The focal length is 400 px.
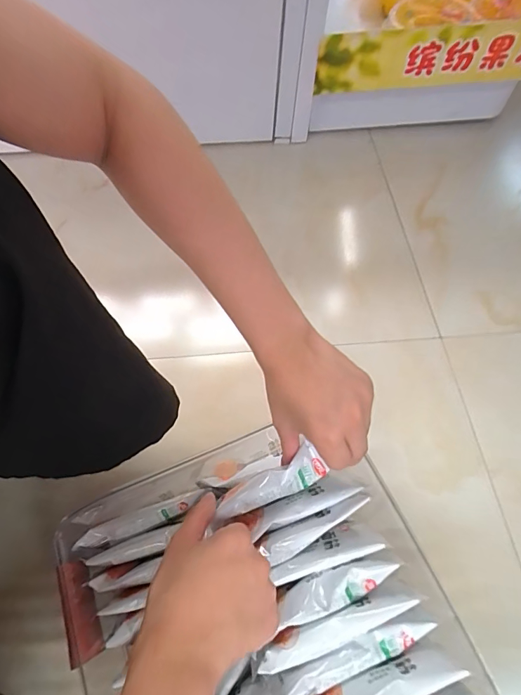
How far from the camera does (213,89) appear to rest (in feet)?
2.600

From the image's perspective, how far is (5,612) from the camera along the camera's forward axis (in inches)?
16.08

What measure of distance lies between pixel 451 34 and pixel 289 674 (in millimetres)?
830

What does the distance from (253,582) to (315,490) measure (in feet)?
0.368

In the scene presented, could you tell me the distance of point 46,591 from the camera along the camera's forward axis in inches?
16.59

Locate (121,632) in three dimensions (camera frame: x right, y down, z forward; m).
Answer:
(-0.126, 0.255, 0.345)

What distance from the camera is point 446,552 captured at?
0.463 metres

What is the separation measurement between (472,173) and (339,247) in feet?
1.345

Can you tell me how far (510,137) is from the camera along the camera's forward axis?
2.635ft

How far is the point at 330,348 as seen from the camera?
31.2 centimetres

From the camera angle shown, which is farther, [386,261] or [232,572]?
[386,261]

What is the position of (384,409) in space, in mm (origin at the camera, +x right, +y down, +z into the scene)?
(156, 79, 518)

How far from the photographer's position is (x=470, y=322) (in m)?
0.593

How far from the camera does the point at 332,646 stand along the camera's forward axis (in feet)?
0.988

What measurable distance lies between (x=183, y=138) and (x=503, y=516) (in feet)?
1.722

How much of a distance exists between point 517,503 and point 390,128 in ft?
2.155

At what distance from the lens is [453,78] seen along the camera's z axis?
689mm

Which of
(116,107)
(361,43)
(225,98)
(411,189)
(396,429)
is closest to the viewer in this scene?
(116,107)

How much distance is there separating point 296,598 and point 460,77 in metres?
0.805

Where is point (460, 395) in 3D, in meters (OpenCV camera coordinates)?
(0.263, 0.065, 0.545)

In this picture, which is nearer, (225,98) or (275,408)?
(275,408)

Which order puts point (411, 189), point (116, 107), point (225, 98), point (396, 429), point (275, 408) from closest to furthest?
point (116, 107) → point (275, 408) → point (396, 429) → point (411, 189) → point (225, 98)

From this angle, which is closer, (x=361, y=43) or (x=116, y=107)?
(x=116, y=107)
